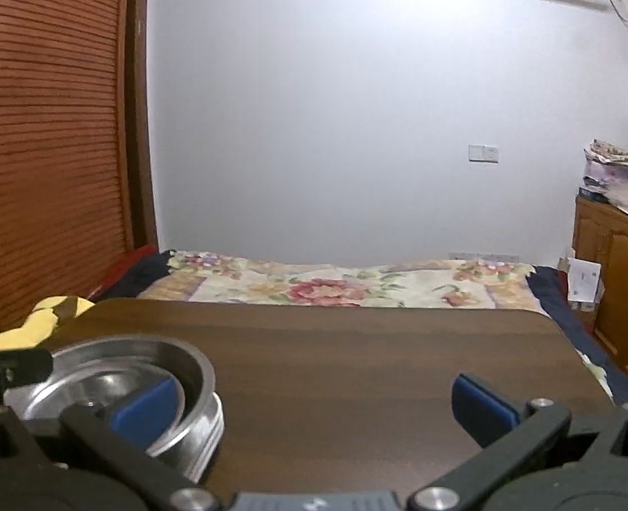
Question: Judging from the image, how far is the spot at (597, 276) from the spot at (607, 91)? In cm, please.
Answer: around 109.0 cm

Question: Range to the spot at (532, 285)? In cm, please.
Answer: around 131.4 cm

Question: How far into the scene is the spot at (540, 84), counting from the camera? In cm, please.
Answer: around 191.8 cm

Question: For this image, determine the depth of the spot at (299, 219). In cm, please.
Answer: around 237.2 cm

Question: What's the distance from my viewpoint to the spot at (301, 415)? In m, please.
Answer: around 0.343 m

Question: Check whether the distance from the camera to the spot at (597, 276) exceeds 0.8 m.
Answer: yes

